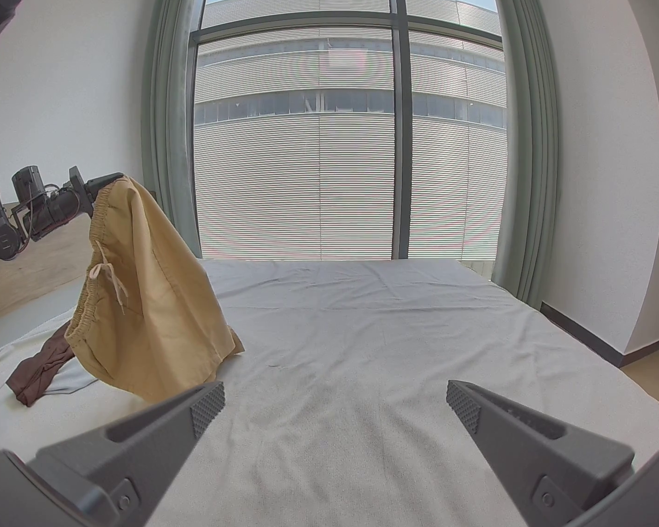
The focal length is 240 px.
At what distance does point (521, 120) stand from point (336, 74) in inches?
49.15

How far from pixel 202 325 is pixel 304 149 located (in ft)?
4.32

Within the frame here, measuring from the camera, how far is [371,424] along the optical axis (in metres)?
0.37

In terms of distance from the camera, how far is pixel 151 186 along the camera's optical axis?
1.36m

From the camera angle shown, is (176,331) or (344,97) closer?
(176,331)

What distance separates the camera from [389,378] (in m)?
0.49

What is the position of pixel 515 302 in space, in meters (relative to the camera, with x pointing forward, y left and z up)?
(0.813, -0.754, -0.157)

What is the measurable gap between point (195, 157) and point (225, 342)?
1.51 m

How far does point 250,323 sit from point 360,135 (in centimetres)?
131.4

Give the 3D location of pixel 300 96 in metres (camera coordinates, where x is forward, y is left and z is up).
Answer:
(1.374, 0.197, 1.095)

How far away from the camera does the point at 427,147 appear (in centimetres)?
134.8

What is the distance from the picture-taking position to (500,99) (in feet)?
4.00

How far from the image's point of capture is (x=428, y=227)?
1.46 meters

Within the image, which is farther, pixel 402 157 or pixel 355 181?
pixel 355 181

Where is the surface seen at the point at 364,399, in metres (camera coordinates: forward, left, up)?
(0.431, -0.067, -0.267)

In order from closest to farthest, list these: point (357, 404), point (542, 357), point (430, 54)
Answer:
point (357, 404) < point (542, 357) < point (430, 54)

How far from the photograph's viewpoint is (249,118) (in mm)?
1413

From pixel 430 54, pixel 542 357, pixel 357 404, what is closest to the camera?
pixel 357 404

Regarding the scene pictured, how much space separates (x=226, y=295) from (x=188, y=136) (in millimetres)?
1229

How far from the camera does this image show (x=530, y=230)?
128.7 centimetres

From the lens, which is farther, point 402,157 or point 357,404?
point 402,157

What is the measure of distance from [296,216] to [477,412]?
1555 mm

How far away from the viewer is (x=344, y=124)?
1415 mm
